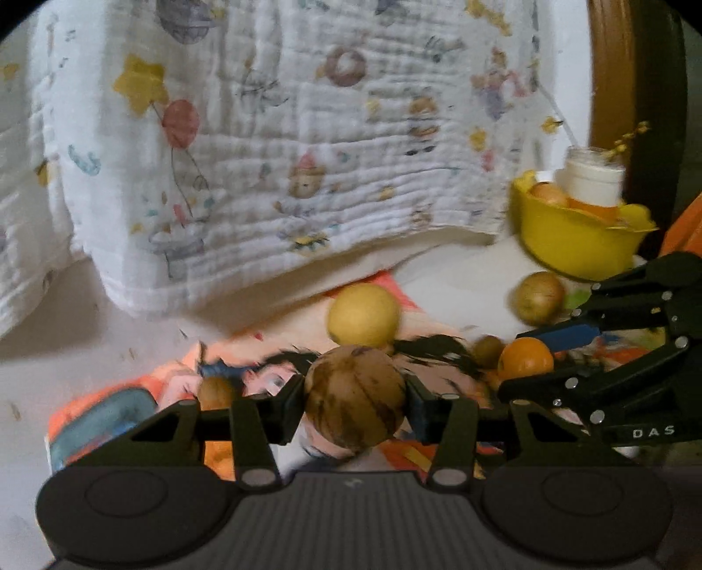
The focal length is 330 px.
Input: Which of the yellow lemon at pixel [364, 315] or the brown striped round fruit at pixel [354, 386] could the wrist camera touch with a longer straight move?
[A] the yellow lemon
[B] the brown striped round fruit
Output: [A] the yellow lemon
Input: Does the yellow lemon fall short of being as far from the camera as the brown striped round fruit at pixel [354, 386]?
[A] no
[B] yes
Output: [A] no
